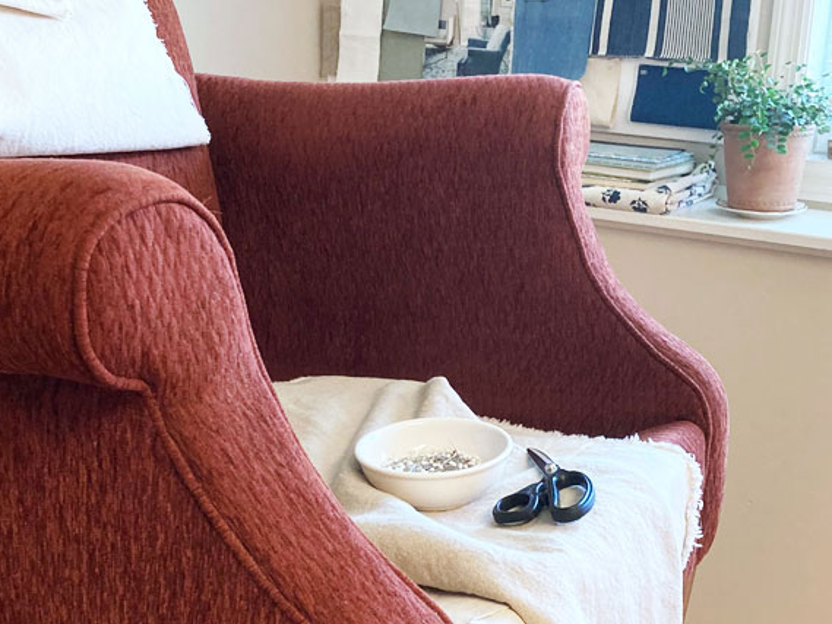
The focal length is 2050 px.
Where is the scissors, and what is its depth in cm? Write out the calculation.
Position in the image: (546, 494)
Opposite edges: (493, 513), (590, 480)
Size in the image = √((590 − 493)² + (513 − 480)²) = 102 px
Physical size ≈ 9.2 cm
Distance = focal length × physical size / size in the image = 2050 × 9.2 / 102 = 184.9 cm
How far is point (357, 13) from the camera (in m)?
3.205
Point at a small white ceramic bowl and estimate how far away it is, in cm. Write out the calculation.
Position in the image: (429, 442)
Opposite edges: (358, 463), (511, 452)
Size in the image = √((511 − 358)² + (463 − 452)²) = 153 px
Physical size ≈ 14.4 cm
Distance = focal length × physical size / size in the image = 2050 × 14.4 / 153 = 192.9 cm
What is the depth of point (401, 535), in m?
1.729
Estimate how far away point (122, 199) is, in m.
1.415
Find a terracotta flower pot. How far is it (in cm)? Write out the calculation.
Position in the image: (764, 170)
Opposite edges: (725, 177), (804, 164)
Size in the image = √((804 − 725)² + (177 − 164)²) = 80 px
Physical size ≈ 10.3 cm
Distance = focal length × physical size / size in the image = 2050 × 10.3 / 80 = 263.9 cm
